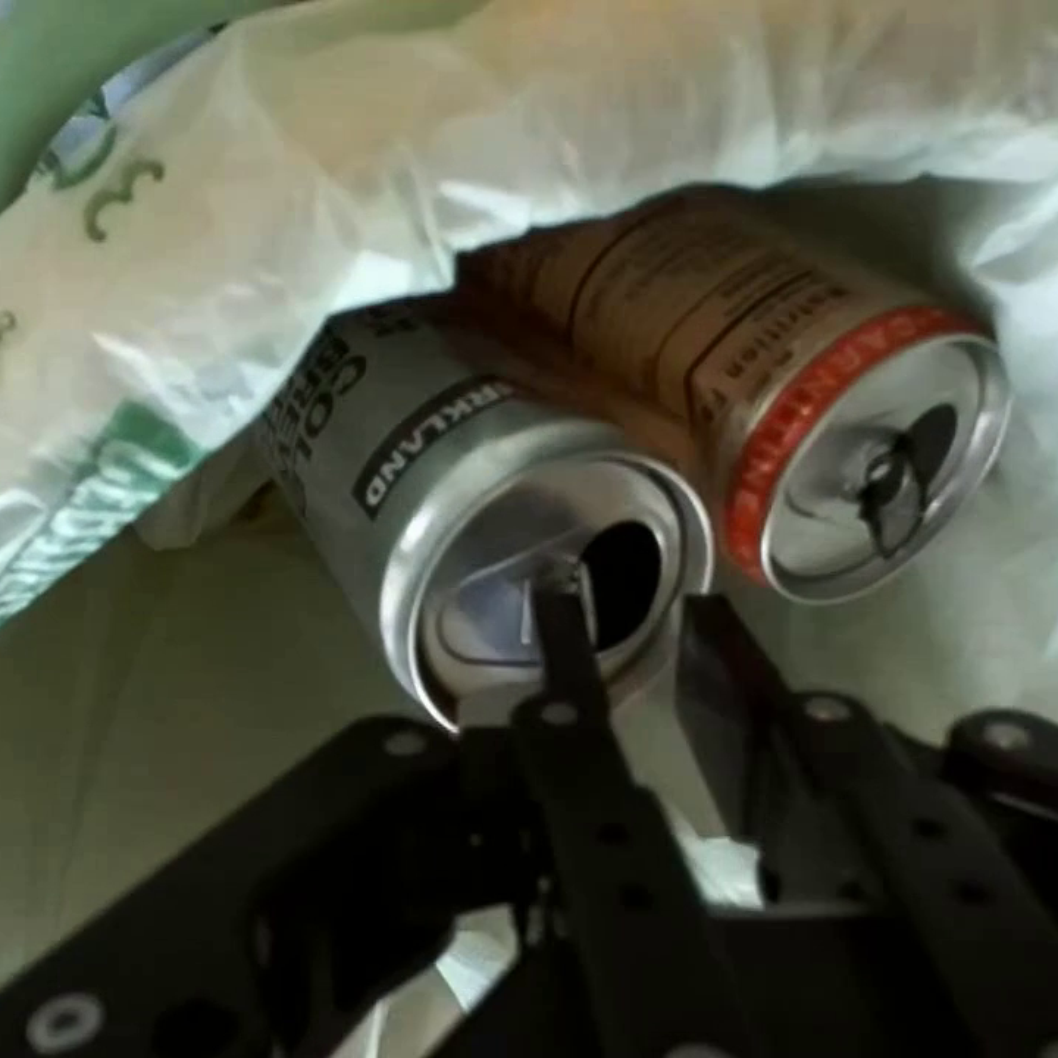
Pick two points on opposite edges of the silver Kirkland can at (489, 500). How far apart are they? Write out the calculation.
Real size ~ 4.7 cm
Edges: (380, 645), (558, 410)
Size in the image = sqrt((558 - 380)**2 + (645 - 410)**2) = 295 px
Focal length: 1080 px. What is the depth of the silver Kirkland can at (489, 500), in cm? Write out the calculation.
Distance from the camera = focal length * real size / size in the image = 1080 * 4.7 / 295 = 17.2 cm
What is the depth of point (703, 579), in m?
0.187
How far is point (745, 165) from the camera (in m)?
0.130
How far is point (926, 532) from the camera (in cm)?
19.7
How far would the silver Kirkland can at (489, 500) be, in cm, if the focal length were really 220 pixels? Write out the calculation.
Distance from the camera = focal length * real size / size in the image = 220 * 4.7 / 295 = 3.5 cm
